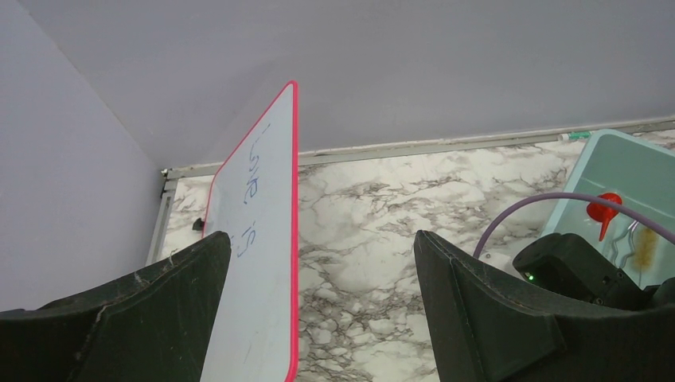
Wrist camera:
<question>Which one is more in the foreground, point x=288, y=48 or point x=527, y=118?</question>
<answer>Point x=288, y=48.</answer>
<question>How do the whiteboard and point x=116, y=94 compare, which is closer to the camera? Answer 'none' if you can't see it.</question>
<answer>The whiteboard.</answer>
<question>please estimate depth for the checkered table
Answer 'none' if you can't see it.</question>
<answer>none</answer>
